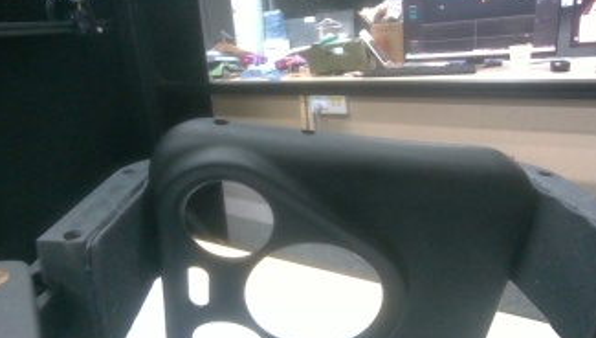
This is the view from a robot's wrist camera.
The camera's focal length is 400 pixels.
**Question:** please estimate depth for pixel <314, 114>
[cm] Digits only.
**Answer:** 175.4

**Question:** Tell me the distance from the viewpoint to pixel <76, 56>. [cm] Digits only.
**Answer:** 133.6

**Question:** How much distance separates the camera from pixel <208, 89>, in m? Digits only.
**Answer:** 1.394

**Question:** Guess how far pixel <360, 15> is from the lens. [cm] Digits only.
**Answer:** 188.3

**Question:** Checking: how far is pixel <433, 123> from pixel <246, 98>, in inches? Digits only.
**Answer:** 34.5

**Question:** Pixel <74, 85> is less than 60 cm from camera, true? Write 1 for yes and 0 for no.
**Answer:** 0

